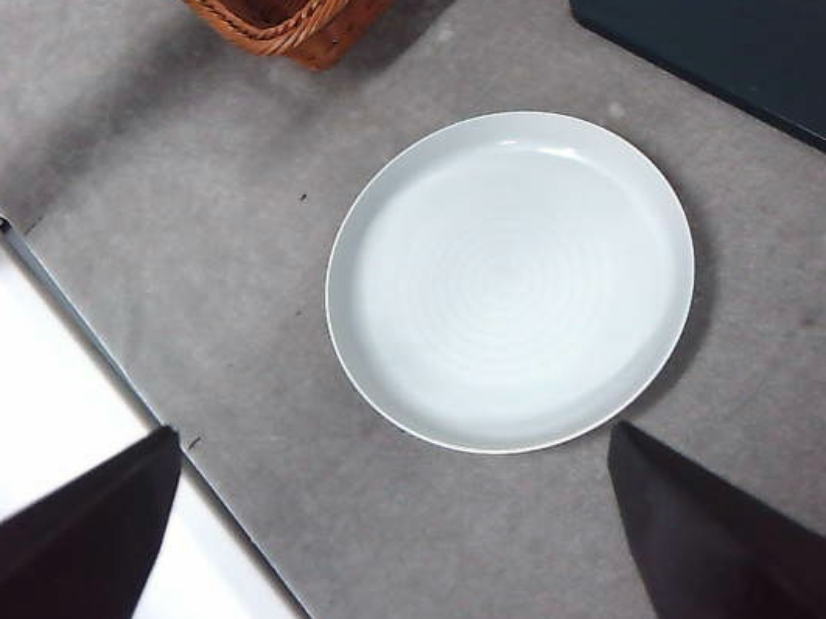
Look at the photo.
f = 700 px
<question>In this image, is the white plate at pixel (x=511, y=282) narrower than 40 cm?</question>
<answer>Yes</answer>
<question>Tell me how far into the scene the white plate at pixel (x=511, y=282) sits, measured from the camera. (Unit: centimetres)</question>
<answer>About 36.4 cm</answer>
